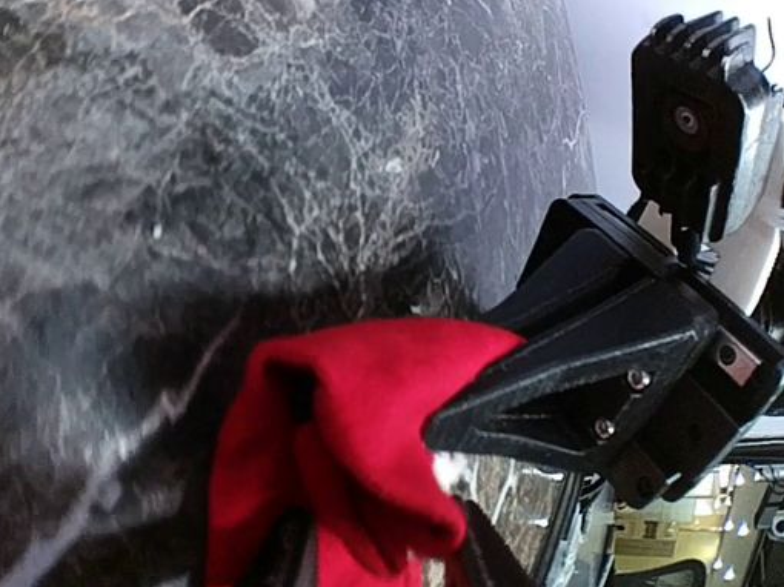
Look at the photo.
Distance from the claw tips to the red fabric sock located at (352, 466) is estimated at 3 cm.
